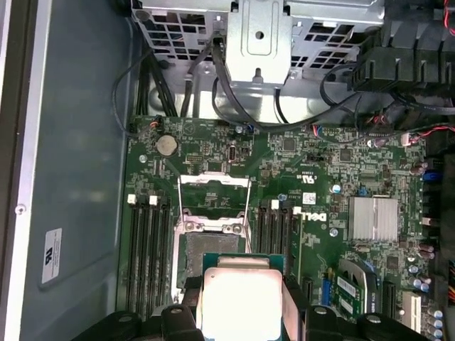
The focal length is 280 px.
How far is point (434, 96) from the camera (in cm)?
23.4
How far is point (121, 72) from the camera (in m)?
0.263
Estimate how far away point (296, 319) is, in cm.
11.4
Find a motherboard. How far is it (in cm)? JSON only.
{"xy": [214, 186], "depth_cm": 28.2}
